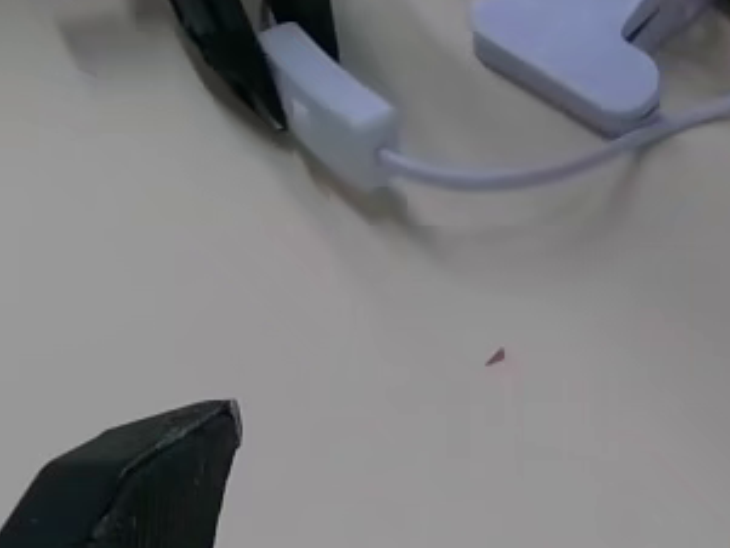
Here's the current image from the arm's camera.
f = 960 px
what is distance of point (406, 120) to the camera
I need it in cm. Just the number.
31.2
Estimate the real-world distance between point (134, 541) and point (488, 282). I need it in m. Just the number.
0.202
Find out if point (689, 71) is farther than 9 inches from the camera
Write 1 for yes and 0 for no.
1
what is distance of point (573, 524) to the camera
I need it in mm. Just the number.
220
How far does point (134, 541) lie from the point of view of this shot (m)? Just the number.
0.075
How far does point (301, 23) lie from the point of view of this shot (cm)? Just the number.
29.2
